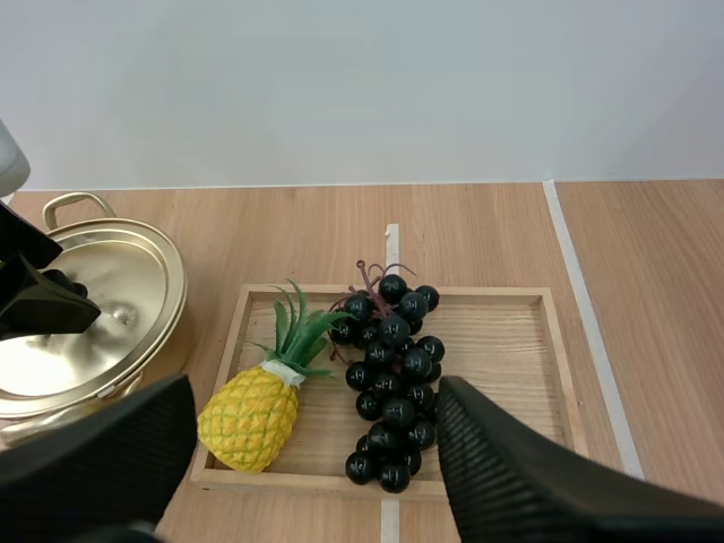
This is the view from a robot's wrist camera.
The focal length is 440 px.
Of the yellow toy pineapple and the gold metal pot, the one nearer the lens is the yellow toy pineapple.
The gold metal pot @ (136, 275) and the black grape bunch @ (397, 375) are 8.4 inches apart.
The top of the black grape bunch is 2.7 inches above the table.
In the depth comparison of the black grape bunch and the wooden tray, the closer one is the black grape bunch.
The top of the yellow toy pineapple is 2.7 inches above the table.
